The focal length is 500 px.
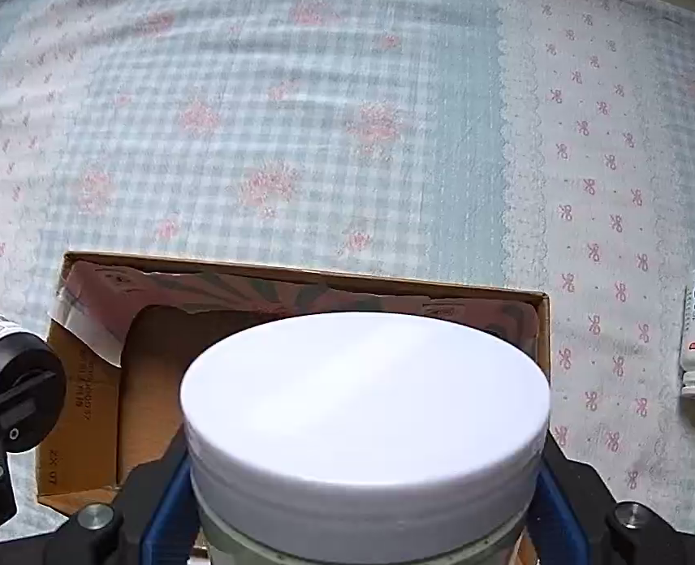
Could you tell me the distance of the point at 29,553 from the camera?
0.214 ft

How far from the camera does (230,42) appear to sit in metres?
0.461

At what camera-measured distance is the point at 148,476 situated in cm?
8.5

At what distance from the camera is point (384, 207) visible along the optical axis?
40.2cm

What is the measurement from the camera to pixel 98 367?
338 mm

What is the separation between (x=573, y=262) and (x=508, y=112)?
0.494ft

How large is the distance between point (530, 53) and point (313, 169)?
0.816ft

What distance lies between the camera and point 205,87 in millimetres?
450

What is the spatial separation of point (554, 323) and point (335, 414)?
33.7 cm

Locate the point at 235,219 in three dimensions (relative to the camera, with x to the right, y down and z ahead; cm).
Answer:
(-9.4, -5.3, 40.9)

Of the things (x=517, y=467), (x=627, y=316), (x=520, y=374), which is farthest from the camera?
(x=627, y=316)

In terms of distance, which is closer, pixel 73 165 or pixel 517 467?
pixel 517 467

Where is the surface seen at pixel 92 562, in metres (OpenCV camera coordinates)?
(-0.040, 0.043, 0.061)

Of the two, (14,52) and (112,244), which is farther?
(14,52)

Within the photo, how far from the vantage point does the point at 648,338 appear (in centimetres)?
35.9

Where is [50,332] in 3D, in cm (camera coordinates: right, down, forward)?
(-19.8, 3.3, 29.0)

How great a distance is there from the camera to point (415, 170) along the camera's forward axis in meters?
0.409

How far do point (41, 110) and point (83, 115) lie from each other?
68 mm

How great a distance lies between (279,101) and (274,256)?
0.151m

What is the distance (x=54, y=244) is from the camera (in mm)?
417

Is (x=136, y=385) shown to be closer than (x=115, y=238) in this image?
Yes

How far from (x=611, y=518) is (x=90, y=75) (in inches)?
23.05

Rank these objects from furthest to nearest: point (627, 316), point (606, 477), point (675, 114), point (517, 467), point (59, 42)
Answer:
point (59, 42) → point (675, 114) → point (627, 316) → point (606, 477) → point (517, 467)
